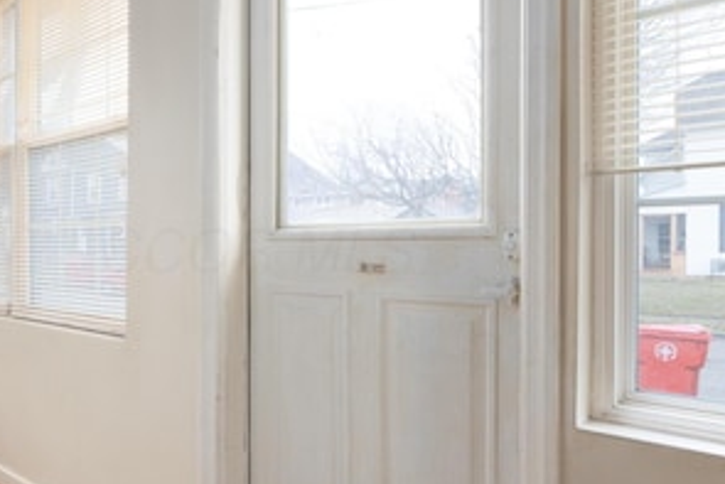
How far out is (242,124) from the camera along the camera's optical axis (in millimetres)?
1990

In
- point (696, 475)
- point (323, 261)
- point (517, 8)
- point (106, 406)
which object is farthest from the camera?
point (106, 406)

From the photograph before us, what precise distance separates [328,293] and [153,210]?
70 centimetres

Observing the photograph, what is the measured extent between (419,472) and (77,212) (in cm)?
165

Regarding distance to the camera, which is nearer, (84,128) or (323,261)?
(323,261)

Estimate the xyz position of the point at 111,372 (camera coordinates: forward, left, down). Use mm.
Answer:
(2284, 922, 475)

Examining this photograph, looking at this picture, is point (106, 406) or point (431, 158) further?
point (106, 406)

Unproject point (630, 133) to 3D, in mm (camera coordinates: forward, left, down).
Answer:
(1327, -478, -199)

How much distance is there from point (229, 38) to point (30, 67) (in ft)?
4.42

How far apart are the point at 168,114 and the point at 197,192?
304 mm

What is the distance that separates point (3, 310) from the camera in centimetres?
284

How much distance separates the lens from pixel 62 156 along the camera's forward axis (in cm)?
258

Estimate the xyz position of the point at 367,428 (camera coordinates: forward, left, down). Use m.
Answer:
(1.78, 0.00, 0.50)

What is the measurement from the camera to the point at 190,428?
78.9 inches

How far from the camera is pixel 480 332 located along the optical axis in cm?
161

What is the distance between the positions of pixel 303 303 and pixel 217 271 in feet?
0.90

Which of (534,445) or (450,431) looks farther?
(450,431)

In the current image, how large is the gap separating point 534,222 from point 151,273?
50.9 inches

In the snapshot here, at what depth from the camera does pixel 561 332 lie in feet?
4.38

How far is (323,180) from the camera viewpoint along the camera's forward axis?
1912 mm

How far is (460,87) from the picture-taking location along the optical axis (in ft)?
5.51

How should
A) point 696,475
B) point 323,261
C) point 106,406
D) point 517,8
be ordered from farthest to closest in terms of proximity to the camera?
point 106,406 → point 323,261 → point 517,8 → point 696,475

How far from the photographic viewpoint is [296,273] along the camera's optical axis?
1923mm
